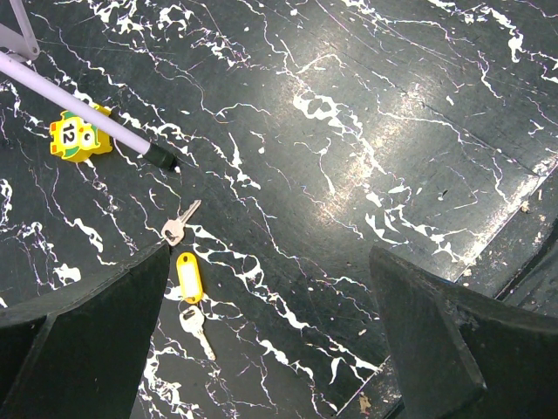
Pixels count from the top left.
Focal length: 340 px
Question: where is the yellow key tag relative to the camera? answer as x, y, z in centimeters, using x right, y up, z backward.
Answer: (-8.0, -6.1, -32.6)

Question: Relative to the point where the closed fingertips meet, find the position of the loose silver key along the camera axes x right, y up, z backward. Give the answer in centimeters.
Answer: (-8.8, 0.8, -18.9)

